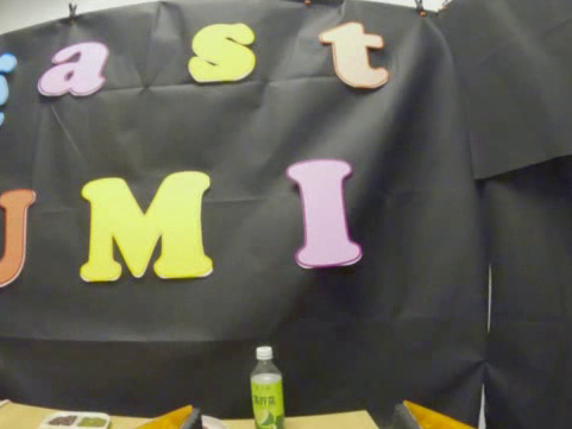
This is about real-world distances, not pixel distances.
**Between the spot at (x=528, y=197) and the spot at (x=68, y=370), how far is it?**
129.5 cm.

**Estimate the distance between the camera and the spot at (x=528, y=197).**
81.7 cm.

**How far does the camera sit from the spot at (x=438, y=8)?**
123.2 cm.

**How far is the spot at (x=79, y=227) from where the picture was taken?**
92.9 cm.

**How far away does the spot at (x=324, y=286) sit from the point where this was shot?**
94.4 cm.

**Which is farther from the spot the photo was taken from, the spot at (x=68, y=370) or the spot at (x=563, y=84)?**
The spot at (x=68, y=370).

